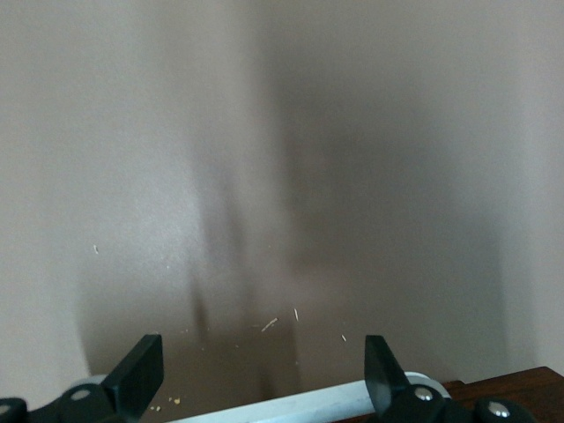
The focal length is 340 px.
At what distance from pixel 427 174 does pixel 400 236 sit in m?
0.057

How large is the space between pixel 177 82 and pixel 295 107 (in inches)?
3.62

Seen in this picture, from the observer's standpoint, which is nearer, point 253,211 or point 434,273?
point 253,211

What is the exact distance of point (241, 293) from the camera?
0.922 ft

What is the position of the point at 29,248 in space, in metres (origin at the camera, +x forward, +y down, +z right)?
(0.259, 0.025, -0.195)

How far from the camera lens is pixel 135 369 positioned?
126mm

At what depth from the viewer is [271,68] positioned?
10.40 inches

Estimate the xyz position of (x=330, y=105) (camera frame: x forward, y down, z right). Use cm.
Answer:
(27.2, -8.8, 3.6)

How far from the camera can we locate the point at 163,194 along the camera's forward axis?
0.872 feet

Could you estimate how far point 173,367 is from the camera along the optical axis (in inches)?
11.08

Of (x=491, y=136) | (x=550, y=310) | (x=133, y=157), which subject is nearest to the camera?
(x=133, y=157)

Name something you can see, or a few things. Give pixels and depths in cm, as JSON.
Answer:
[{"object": "handle bar", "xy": [291, 406], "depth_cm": 16.3}]

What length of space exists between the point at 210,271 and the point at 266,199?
0.074m

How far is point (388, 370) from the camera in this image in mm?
118

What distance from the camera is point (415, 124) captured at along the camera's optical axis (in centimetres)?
28.1

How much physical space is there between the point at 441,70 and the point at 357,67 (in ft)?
0.233

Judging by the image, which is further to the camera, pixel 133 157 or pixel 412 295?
pixel 412 295

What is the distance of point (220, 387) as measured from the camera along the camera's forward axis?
0.288 m
